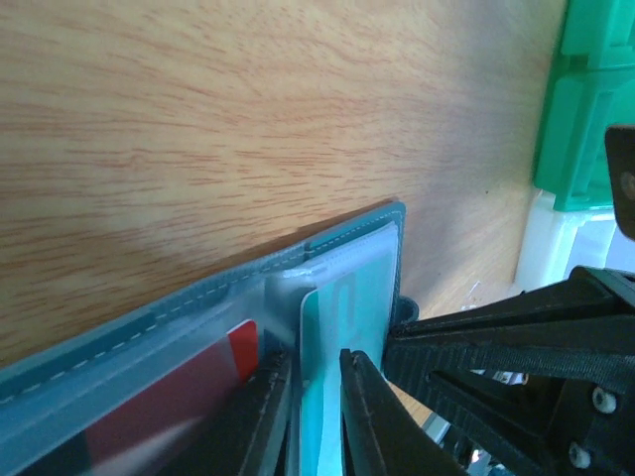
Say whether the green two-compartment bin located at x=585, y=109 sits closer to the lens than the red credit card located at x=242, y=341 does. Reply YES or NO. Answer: NO
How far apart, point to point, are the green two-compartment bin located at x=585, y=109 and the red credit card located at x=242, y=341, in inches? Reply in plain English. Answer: About 13.7 inches apart.
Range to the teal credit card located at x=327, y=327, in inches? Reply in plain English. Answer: Approximately 4.0 inches.
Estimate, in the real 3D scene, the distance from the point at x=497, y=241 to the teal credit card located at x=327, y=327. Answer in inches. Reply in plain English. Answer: It's about 9.9 inches.
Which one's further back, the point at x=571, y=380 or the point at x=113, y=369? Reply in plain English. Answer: It's the point at x=571, y=380.
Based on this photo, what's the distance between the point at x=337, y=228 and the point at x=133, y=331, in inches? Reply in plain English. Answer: Roughly 2.5 inches in a straight line.
